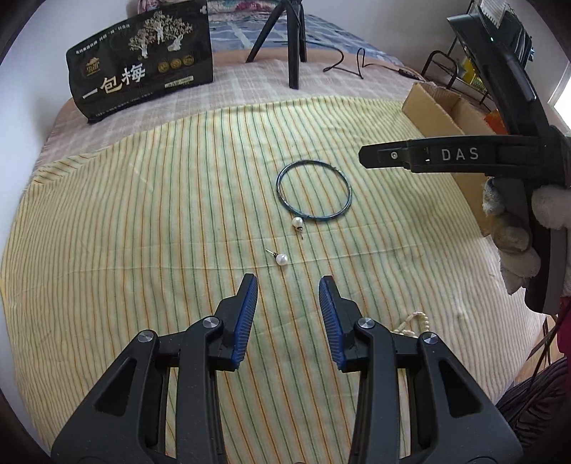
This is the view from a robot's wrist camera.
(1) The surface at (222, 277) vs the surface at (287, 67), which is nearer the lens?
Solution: surface at (222, 277)
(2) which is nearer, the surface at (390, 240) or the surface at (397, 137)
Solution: surface at (390, 240)
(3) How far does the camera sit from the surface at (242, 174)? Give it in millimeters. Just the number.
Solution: 198
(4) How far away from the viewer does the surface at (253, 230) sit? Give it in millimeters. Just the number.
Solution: 173
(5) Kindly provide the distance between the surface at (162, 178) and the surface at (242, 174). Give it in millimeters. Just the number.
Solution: 80
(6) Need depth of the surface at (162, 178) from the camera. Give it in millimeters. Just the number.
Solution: 184
